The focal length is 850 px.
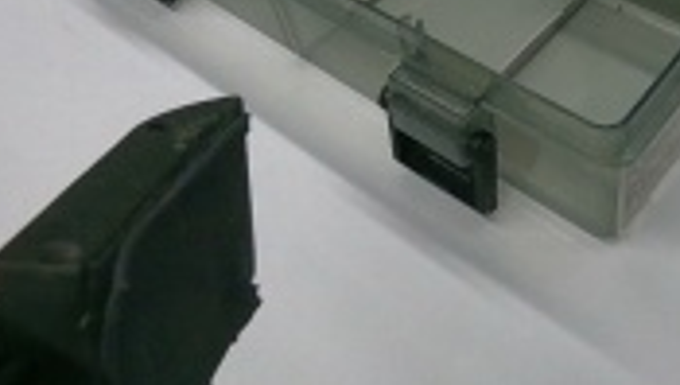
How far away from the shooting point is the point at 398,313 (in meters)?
0.179

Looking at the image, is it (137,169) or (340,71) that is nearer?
(137,169)

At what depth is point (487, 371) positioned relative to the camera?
0.167 metres

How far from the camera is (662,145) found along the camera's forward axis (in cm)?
16.3

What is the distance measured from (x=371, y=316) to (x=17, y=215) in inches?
3.64

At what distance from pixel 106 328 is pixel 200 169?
0.019 metres

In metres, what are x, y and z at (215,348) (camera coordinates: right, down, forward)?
(-0.012, 0.016, 0.091)

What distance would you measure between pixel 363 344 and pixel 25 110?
118mm

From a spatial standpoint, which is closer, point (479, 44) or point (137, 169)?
point (137, 169)

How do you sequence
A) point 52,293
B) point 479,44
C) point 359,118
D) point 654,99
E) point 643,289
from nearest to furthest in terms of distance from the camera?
point 52,293
point 654,99
point 643,289
point 479,44
point 359,118

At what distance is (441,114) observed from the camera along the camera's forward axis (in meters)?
0.164

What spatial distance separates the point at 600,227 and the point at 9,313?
127 millimetres

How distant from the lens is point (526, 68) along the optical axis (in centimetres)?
20.3

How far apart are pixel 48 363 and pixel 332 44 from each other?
14.0 cm

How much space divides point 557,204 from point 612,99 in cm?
3.5

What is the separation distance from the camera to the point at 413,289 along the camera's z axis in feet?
0.593

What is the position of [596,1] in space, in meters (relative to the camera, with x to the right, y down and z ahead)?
(0.067, -0.049, 0.209)

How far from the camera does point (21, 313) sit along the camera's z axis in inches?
2.77

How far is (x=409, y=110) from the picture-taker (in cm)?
17.1

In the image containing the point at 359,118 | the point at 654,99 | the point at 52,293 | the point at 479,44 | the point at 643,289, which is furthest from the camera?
the point at 359,118

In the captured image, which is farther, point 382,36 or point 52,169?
point 52,169

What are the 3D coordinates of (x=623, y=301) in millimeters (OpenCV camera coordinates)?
(57, 22, 167)

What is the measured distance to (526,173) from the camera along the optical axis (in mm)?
174
